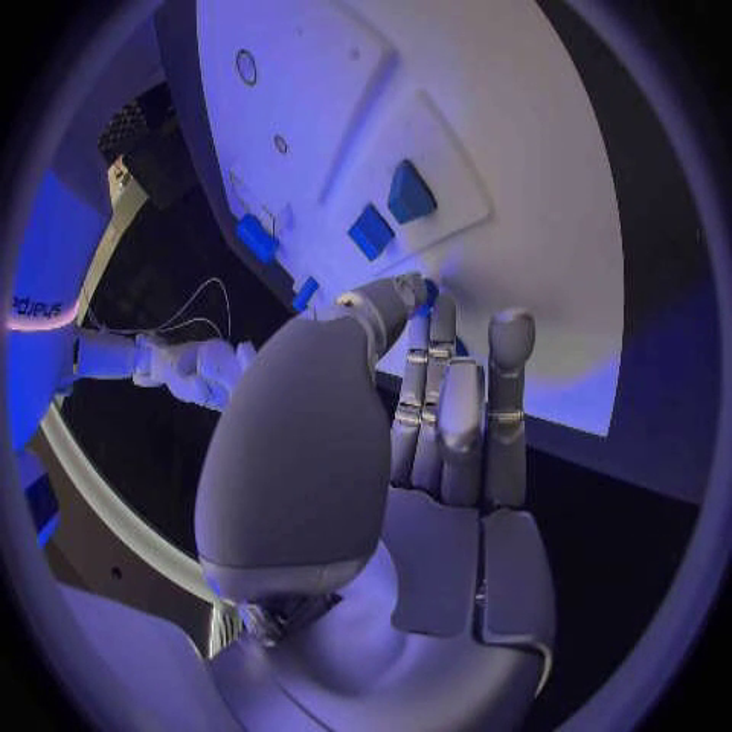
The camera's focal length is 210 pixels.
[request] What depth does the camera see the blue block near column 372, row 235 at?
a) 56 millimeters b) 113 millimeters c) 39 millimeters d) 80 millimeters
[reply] b
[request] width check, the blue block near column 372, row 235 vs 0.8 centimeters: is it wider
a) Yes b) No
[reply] a
